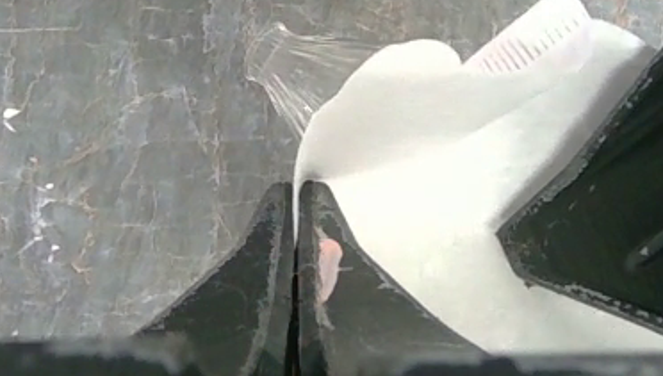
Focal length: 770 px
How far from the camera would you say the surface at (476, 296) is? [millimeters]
about 176mm
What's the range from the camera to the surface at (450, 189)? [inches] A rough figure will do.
about 7in
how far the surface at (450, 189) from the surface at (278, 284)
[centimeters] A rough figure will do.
about 8cm
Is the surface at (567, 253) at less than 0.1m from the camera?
nope
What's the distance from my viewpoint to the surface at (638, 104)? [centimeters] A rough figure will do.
about 14cm
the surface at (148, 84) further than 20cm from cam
yep
